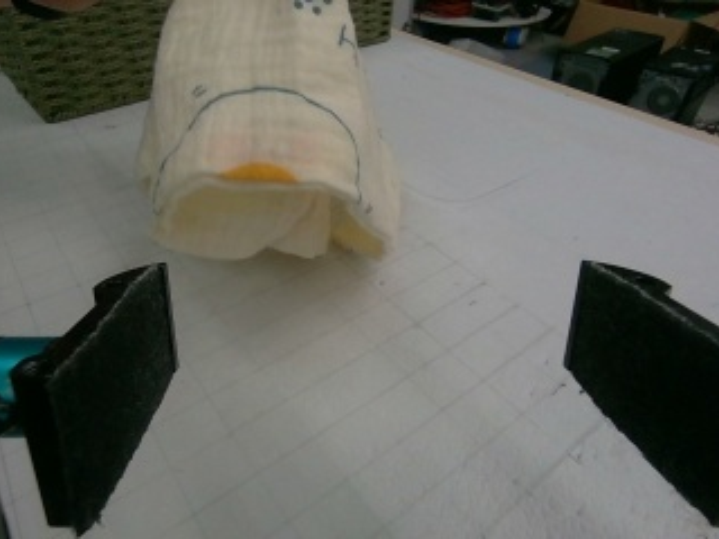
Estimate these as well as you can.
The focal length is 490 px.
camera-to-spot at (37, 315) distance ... 8.5 inches
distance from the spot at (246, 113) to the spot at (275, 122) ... 0.4 inches
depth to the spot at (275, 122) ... 6.7 inches
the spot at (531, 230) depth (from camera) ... 11.3 inches
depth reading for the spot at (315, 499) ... 6.3 inches
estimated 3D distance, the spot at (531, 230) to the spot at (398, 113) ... 6.8 inches
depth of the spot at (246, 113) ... 6.7 inches
